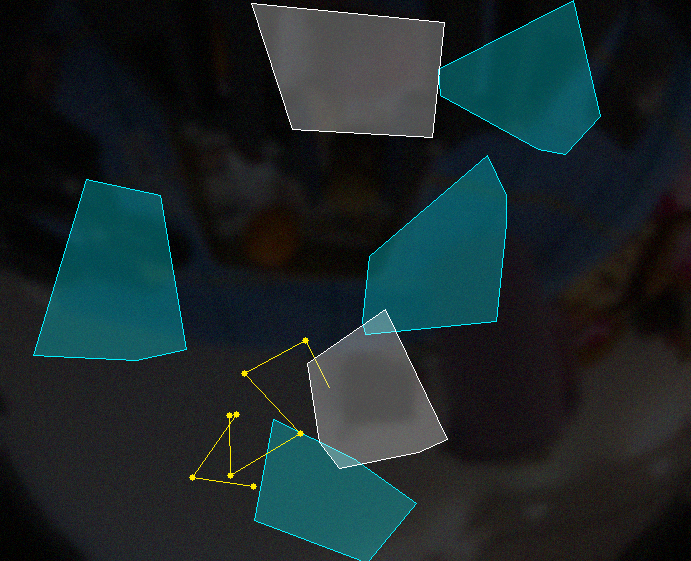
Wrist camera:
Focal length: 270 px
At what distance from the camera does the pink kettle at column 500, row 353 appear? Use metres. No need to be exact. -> It's about 0.20 m away.
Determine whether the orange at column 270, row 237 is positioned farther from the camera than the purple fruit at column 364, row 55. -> Yes.
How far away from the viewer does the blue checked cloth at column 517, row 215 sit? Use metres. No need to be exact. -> Its depth is about 0.22 m.
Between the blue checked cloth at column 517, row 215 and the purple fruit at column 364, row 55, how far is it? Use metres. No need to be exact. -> About 0.21 m, straight-line.
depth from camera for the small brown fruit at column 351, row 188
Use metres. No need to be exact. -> Roughly 0.11 m.
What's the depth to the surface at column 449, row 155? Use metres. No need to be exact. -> It's about 0.17 m away.
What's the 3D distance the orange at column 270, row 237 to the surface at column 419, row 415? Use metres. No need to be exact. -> Just about 2.52 m.
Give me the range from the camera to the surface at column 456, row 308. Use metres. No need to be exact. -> Maybe 0.25 m.
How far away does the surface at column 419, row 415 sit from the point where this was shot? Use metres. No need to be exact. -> About 2.15 m from the camera.
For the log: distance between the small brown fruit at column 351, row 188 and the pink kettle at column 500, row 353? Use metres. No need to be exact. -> 0.19 m
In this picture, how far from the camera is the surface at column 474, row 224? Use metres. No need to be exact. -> Looks like 0.24 m.
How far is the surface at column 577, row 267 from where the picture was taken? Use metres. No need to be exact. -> Around 0.25 m.
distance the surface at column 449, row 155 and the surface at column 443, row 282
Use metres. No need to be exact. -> Just about 0.14 m.
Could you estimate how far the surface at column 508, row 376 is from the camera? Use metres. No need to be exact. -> Close to 0.18 m.
